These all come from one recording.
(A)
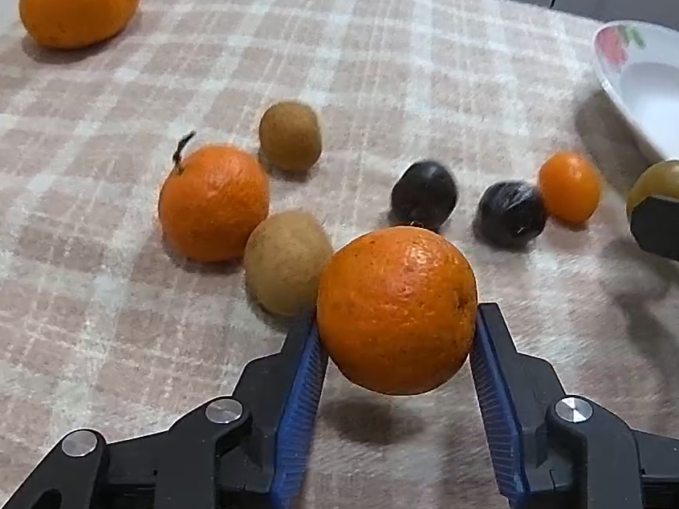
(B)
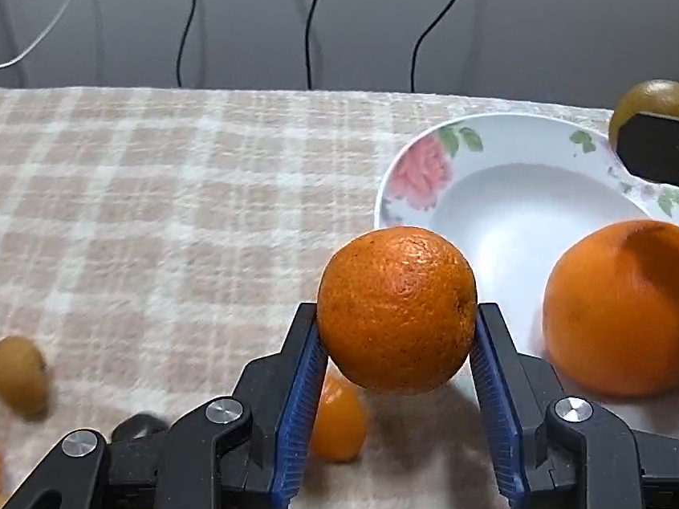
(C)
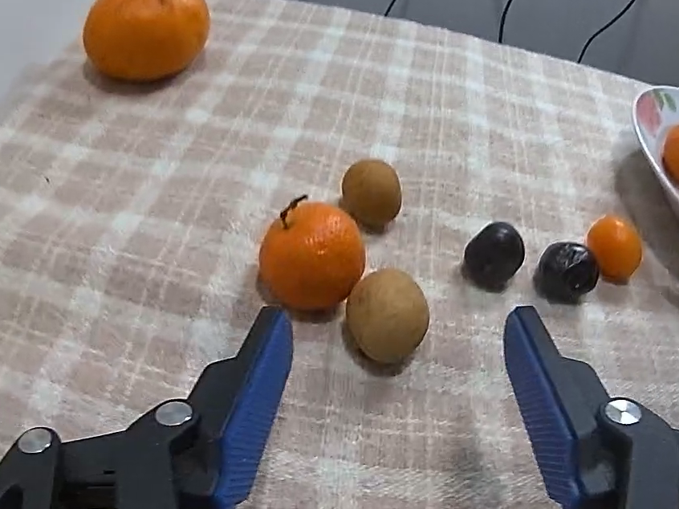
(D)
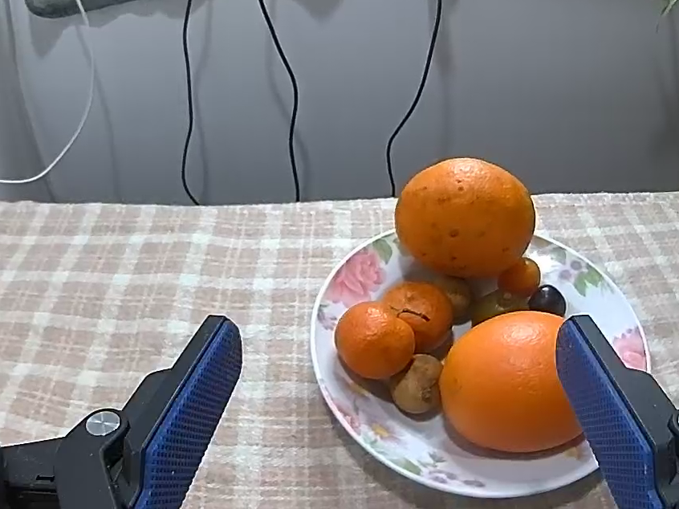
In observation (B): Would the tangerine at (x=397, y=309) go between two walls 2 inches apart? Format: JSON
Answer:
{"answer": true}
